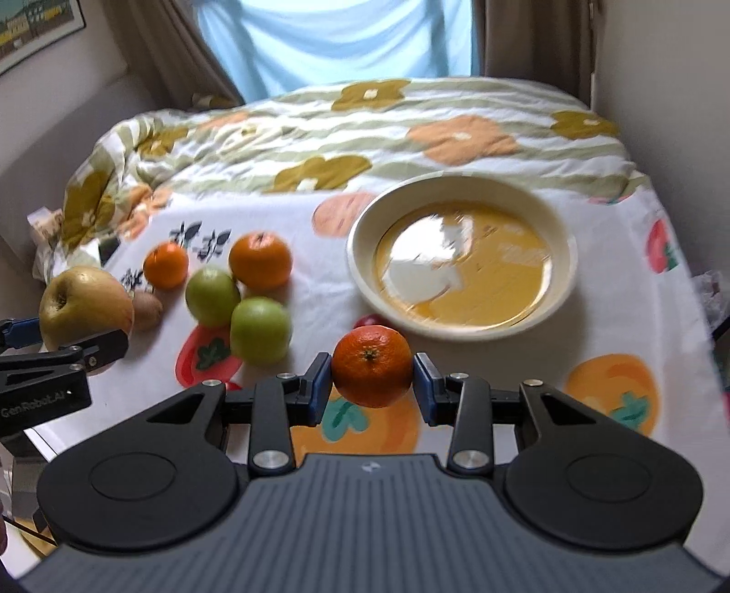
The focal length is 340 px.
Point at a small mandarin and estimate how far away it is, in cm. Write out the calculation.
Pixel: (372, 367)
Opposite edges: (331, 366), (413, 366)
Apparent size = 413 - 331 = 82 px
Real size ≈ 3.1 cm
Depth = focal length × real size / apparent size = 340 × 3.1 / 82 = 12.9 cm
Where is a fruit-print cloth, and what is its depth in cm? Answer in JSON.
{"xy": [616, 319], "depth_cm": 23.3}
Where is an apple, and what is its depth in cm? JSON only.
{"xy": [85, 306], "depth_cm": 14.1}
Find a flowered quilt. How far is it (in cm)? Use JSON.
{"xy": [365, 123], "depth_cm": 94.0}
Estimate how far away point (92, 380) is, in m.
0.277
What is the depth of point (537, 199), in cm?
29.5
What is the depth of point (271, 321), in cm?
24.5
